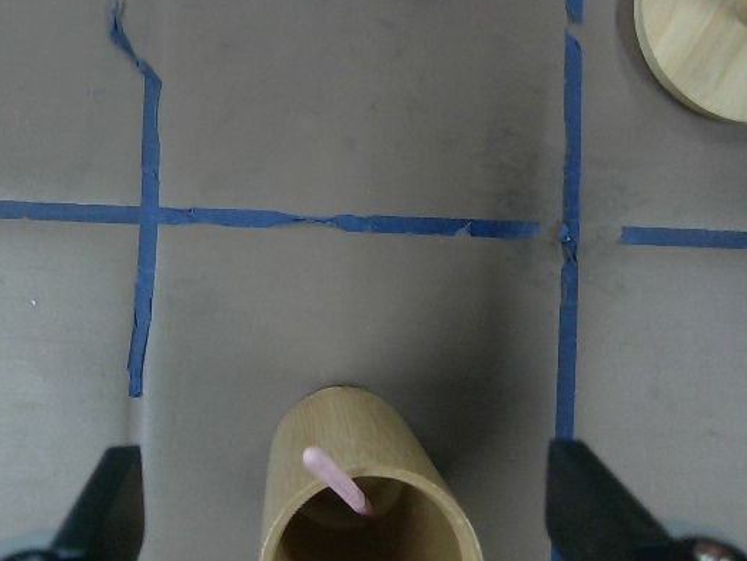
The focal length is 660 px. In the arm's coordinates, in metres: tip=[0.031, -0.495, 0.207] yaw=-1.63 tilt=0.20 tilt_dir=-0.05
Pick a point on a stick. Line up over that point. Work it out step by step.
Stick: pixel (334, 477)
Spot straight below the gripper: (317, 364)
Offset right in the picture ≈ 0.003 m
Offset up in the picture ≈ -0.026 m
Picture right, in the arm's axes = (cos(yaw), sin(yaw)) = (cos(-1.63), sin(-1.63)) = (-0.059, -0.998)
Picture up, in the arm's axes = (-sin(yaw), cos(yaw)) = (0.998, -0.059)
Move = offset right × picture right + offset up × picture up = 0.003 × (-0.059, -0.998) + (-0.026) × (0.998, -0.059) = (-0.026, -0.001) m
Target = tip + move = (0.031, -0.495) + (-0.026, -0.001) = (0.005, -0.496) m
Length of the move = √((-0.026)² + (-0.001)²) = 0.026 m
Lined up before moving (within 0.02 m)? 0.026 ≥ 0.02, so no
